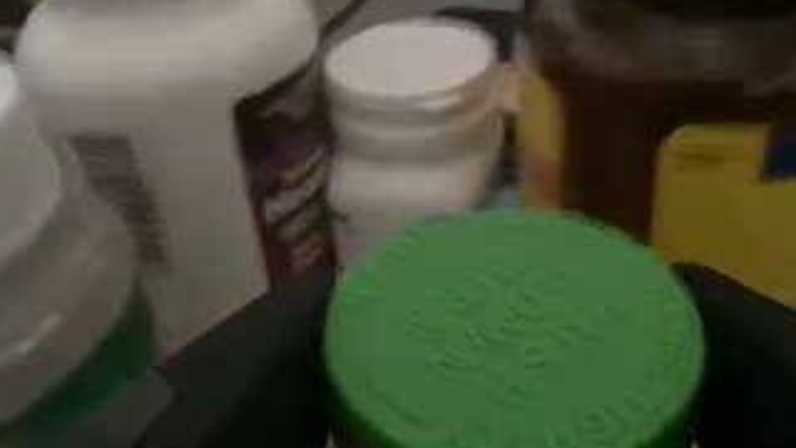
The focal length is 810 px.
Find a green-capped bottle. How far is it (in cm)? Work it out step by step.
Pixel: (516, 394)
Opposite edges: (334, 395), (697, 395)
Apparent size = 697 − 334 = 363 px
True size ≈ 3.8 cm
Distance = focal length × true size ÷ apparent size = 810 × 3.8 ÷ 363 = 8.5 cm
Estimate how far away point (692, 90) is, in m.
0.126
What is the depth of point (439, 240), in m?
0.101
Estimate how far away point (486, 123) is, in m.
0.178
